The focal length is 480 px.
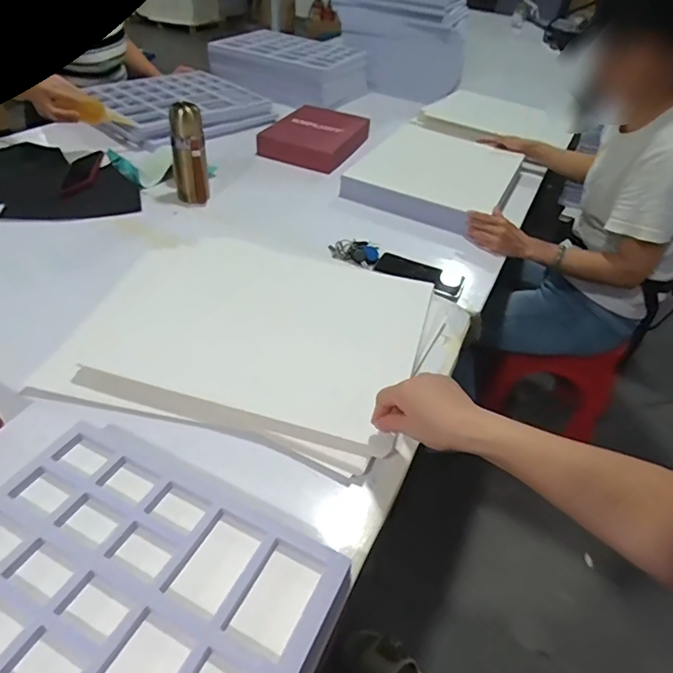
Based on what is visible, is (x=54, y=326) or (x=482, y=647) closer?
(x=54, y=326)

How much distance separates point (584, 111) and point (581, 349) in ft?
2.06

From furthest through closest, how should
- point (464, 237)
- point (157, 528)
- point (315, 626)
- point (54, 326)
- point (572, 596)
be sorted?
point (572, 596)
point (464, 237)
point (54, 326)
point (157, 528)
point (315, 626)

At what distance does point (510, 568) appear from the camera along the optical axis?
1195mm

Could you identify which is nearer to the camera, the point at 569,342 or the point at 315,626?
the point at 315,626

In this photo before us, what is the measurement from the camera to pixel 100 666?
38.4cm

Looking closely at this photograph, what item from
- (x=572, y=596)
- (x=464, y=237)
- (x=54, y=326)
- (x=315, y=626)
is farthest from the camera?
(x=572, y=596)

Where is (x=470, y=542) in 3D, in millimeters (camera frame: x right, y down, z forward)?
(344, 528, 1220)

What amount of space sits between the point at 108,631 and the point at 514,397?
1557 mm

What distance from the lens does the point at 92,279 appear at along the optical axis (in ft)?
2.86

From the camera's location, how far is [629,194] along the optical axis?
878mm

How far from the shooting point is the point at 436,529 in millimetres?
1224

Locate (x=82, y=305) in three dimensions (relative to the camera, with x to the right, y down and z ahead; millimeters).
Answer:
(-449, -55, 841)

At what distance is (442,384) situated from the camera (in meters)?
0.51

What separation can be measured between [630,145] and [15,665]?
1110 millimetres

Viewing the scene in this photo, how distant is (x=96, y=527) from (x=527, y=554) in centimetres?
108.5

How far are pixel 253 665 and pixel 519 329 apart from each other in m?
0.98

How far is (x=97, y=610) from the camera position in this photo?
0.41 metres

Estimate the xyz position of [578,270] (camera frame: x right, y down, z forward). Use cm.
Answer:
(49.4, -13.4, 97.3)

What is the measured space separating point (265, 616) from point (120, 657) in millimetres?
119

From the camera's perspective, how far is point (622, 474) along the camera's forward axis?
1.328 ft

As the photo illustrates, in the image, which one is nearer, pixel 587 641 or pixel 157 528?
pixel 157 528

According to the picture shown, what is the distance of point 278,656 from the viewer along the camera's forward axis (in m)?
0.39
